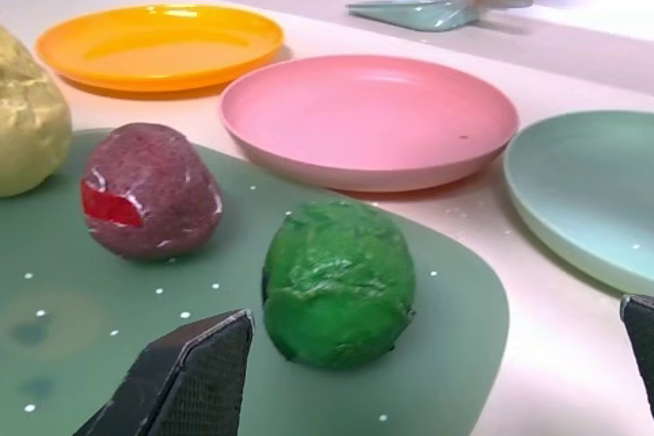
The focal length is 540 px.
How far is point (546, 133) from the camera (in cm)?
34.4
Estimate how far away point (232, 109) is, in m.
0.36
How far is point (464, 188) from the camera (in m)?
0.31
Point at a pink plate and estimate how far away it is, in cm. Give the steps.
Pixel: (354, 122)
Edge pixels: (225, 124), (517, 124)
Apparent size = 517 - 225 = 292 px
Actual size ≈ 18.6 cm
Depth = focal length * actual size / apparent size = 540 * 18.6 / 292 = 34.4 cm
